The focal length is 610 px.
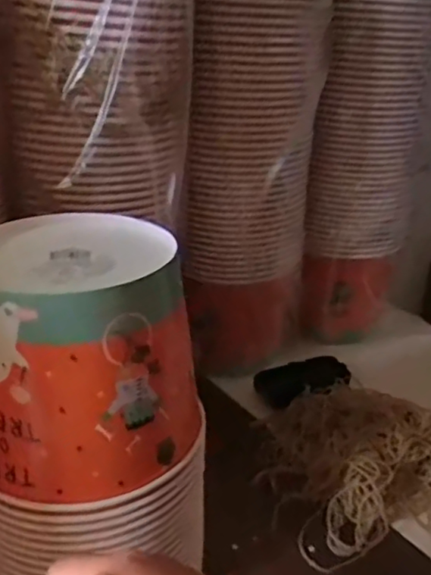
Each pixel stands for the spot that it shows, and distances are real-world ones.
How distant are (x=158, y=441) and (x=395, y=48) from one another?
0.452 metres

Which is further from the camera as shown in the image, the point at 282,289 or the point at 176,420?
the point at 282,289

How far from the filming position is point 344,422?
59.6cm

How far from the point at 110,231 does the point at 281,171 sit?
24.5 cm

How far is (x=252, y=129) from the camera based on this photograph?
576 mm

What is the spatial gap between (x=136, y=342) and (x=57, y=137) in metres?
0.223

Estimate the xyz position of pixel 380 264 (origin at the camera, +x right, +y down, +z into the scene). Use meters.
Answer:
(0.200, -0.027, 0.728)

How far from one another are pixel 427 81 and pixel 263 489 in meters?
0.484

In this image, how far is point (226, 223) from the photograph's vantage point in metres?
0.615

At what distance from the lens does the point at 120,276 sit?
0.360 metres

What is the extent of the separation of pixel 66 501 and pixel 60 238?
166 mm

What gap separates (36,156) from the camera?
1.626 ft

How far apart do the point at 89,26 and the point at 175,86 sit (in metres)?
0.085

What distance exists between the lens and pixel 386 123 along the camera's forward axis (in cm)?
64.1

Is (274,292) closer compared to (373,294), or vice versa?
(274,292)

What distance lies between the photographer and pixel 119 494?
0.367 meters

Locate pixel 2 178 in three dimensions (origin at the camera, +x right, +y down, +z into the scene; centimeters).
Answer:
(-17.3, -8.8, 49.7)

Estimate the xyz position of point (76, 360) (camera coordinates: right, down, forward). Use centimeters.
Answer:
(-7.5, 4.0, 32.8)

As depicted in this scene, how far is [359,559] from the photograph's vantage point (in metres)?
0.493

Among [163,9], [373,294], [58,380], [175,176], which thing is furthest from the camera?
[373,294]

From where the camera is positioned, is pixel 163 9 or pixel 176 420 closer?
pixel 176 420

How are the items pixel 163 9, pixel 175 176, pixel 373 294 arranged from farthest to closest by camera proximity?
1. pixel 373 294
2. pixel 175 176
3. pixel 163 9

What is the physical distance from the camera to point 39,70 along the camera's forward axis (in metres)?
0.465
